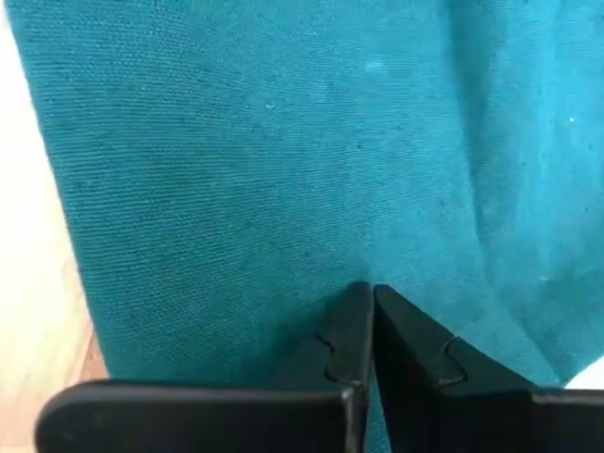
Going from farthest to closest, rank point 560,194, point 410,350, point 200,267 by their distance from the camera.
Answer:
point 560,194, point 200,267, point 410,350

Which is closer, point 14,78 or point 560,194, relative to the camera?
point 14,78

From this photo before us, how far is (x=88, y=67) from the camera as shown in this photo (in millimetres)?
79

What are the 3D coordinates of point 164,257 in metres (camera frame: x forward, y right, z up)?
(0.085, -0.028, -0.006)

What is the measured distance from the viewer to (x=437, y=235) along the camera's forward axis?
115 mm

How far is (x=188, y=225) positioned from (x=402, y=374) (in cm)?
5.2

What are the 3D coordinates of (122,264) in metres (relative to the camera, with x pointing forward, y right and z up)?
(0.082, -0.035, -0.008)

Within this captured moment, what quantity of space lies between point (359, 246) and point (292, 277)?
2.0 centimetres

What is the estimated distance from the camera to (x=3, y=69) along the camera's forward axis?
7.8cm

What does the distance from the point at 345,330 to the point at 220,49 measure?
2.53 inches

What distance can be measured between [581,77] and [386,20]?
0.081m

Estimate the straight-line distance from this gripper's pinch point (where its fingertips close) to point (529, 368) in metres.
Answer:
0.063

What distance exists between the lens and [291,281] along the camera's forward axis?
0.323ft

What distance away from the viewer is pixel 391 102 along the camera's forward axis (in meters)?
0.107

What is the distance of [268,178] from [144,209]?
0.091 ft

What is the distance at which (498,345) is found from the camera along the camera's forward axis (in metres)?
0.123

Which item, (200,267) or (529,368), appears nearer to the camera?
(200,267)

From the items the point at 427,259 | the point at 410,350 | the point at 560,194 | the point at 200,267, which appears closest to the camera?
the point at 410,350

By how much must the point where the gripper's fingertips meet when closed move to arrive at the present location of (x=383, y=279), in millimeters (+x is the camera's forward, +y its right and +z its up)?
(0, 4, 6)

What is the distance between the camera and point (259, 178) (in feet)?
0.310

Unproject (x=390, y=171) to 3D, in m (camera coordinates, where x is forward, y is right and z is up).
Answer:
(0.108, 0.024, 0.015)

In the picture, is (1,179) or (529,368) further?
(529,368)

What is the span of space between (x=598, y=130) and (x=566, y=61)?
3.1cm

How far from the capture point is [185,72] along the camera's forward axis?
0.284 ft

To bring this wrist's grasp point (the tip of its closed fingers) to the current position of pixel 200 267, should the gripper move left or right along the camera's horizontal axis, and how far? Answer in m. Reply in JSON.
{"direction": "left", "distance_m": 0.039}

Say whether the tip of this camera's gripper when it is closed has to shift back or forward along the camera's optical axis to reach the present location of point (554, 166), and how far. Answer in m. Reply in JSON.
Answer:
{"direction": "forward", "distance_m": 0.024}

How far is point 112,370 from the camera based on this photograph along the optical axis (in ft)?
0.276
